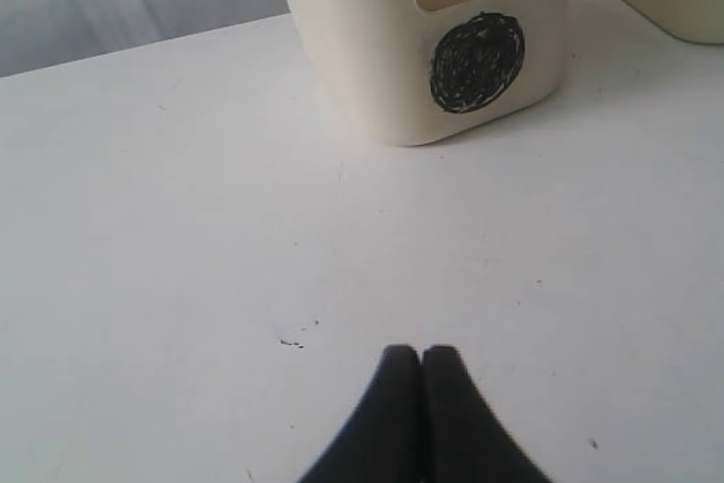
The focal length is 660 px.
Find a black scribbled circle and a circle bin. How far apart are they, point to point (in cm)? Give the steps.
Black scribbled circle: at (477, 62), depth ≈ 43.2 cm
Circle bin: at (427, 62), depth ≈ 41.7 cm
Offset in the image plane ≈ 3.3 cm
Depth offset = 43.2 − 41.7 = 1.5 cm
Total distance = √(offset in the image plane² + depth offset²) = √(3.3² + 1.5²) = 3.6 cm
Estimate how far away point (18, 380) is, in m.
0.355
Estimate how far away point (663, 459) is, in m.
0.260
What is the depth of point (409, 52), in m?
0.409
